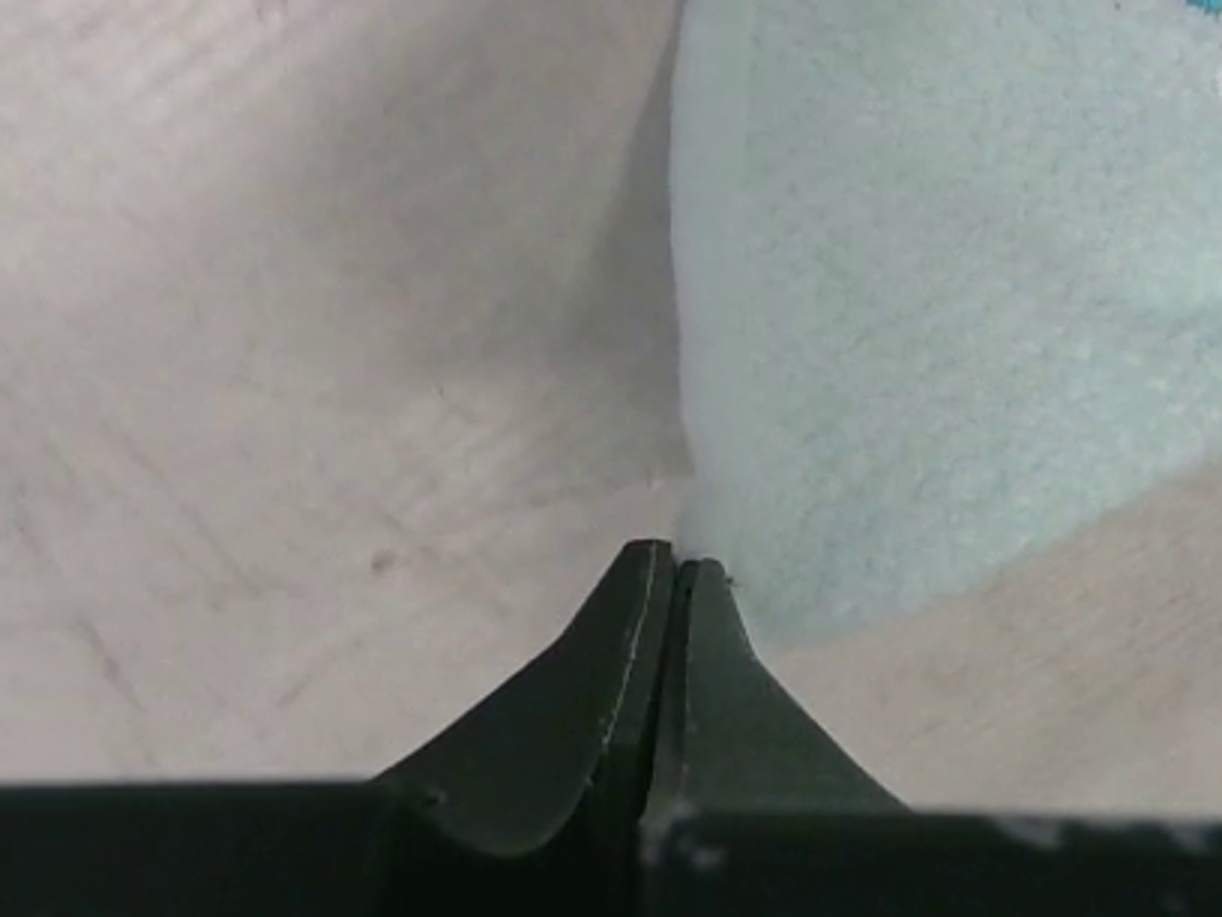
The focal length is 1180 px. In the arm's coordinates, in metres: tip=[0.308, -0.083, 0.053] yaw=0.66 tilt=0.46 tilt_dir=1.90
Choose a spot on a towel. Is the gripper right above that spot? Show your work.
Towel: at (1160, 79)
Going straight down, the gripper lands at: (642, 437)
Error right in the picture ≈ 0.076 m
Error up in the picture ≈ 0.054 m
Picture right, in the arm's axes = (cos(yaw), sin(yaw)) = (cos(0.66), sin(0.66)) = (0.790, 0.613)
Picture up, in the arm's axes = (-sin(yaw), cos(yaw)) = (-0.613, 0.790)
Move = error right * picture right + error up * picture up = 0.076 * (0.790, 0.613) + 0.054 * (-0.613, 0.790) = (0.027, 0.089) m
New position = tip + move = (0.308, -0.083) + (0.027, 0.089) = (0.335, 0.006) m
Distance to move = sqrt(0.027^2 + 0.089^2) = 0.093 m
Lined up (within 0.02 m)? 0.093 >= 0.02, so no
